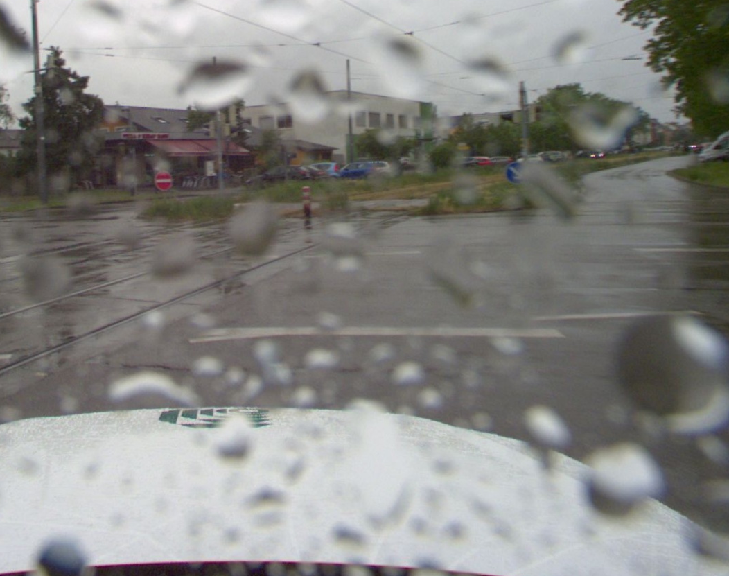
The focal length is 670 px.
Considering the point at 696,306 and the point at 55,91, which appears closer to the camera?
the point at 696,306

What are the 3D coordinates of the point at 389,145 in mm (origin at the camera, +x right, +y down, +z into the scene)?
(1843, -12332, 60436)

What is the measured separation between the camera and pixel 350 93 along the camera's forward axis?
74858mm

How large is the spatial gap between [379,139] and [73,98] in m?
31.2

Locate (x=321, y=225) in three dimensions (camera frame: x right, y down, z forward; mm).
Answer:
(-1315, -1724, 19321)

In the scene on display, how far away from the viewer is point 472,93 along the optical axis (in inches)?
745

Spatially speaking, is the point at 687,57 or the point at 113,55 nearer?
the point at 113,55

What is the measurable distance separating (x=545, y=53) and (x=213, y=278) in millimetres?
13048

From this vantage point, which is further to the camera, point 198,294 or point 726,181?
point 726,181

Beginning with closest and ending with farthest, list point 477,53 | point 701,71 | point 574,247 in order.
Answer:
point 574,247 → point 477,53 → point 701,71

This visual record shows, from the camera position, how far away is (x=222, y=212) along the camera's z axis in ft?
63.2

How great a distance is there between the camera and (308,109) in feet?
248

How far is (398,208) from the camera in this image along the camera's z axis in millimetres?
19585

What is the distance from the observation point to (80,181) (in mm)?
43939

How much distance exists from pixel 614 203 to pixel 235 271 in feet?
42.1

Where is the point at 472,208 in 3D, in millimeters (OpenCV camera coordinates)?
(2568, -2031, 18106)

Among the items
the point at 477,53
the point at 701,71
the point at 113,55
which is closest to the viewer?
the point at 477,53

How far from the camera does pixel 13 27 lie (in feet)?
111

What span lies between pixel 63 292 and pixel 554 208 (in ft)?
46.1

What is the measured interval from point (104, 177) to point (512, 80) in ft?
119

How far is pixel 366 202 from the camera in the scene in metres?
23.0

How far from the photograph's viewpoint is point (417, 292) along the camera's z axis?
7.56m

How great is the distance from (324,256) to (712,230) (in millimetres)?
6598
